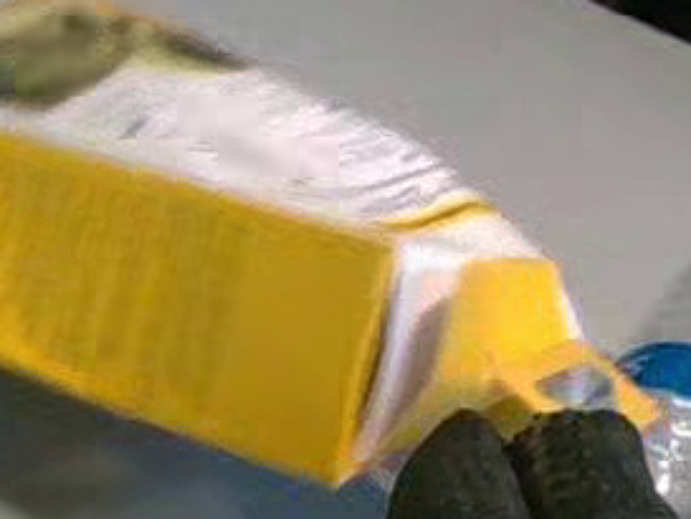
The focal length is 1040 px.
Query: I need to know which of pixel x=484, y=507 and pixel x=72, y=246 is farther from the camera. Answer in a sentence.
Result: Given pixel x=484, y=507 and pixel x=72, y=246, the farther one from the lens is pixel x=72, y=246.
Query: farther from camera: pixel x=289, y=282 or pixel x=140, y=474? Answer in a sentence.
Result: Measured from the camera, the farther of pixel x=289, y=282 and pixel x=140, y=474 is pixel x=140, y=474.
Query: Is the distance from the camera to pixel x=679, y=378 smaller than the distance from the camera to pixel x=426, y=464? Yes or no?
Result: no
Query: the camera and pixel x=24, y=21 more than 0.34 m apart? Yes or no?
Result: no
Query: Next, the distance between pixel x=289, y=282 and pixel x=72, y=246. [meters] Answer in a sentence.
Result: The 3D distance between pixel x=289, y=282 and pixel x=72, y=246 comes to 0.038 m.
Query: what is distance between pixel x=679, y=378 and pixel x=484, y=507
[meters] Answer in a sentence.
Result: The vector from pixel x=679, y=378 to pixel x=484, y=507 has a length of 0.157 m.
